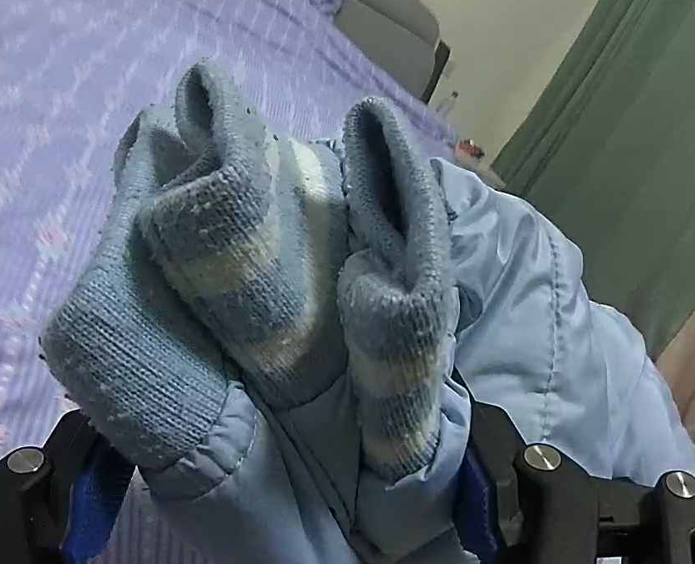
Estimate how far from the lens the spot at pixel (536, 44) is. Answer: 211.3 cm
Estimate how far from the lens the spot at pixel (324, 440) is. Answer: 8.2 cm
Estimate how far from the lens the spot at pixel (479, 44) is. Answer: 209.0 cm
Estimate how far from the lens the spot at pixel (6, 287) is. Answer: 26.2 cm
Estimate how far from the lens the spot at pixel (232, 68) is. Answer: 79.5 cm
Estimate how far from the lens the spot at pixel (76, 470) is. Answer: 7.1 cm
